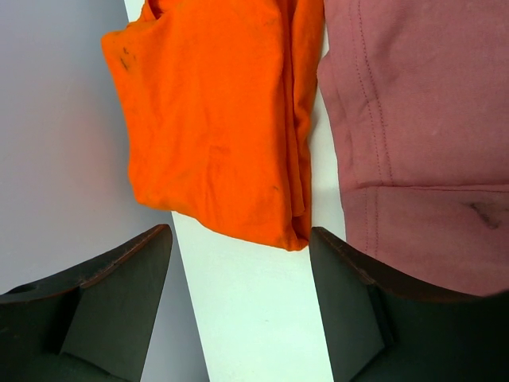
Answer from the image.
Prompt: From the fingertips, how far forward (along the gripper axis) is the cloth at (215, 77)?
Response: ~146 millimetres.

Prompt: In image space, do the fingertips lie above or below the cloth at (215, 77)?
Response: Below.

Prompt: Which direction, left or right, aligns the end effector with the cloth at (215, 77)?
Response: Left.

